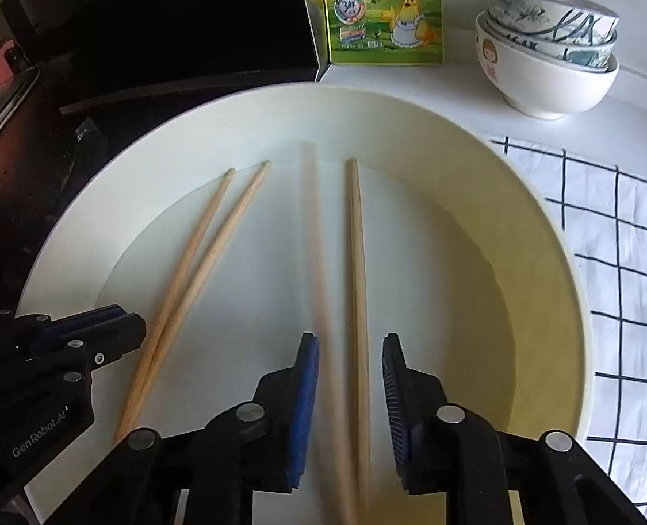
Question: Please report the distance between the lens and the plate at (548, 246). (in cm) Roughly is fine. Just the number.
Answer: 12

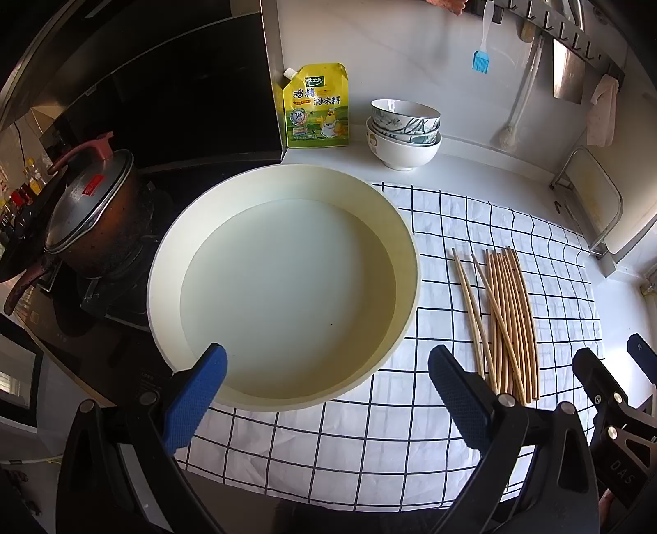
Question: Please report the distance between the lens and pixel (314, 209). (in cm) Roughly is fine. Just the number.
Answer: 34

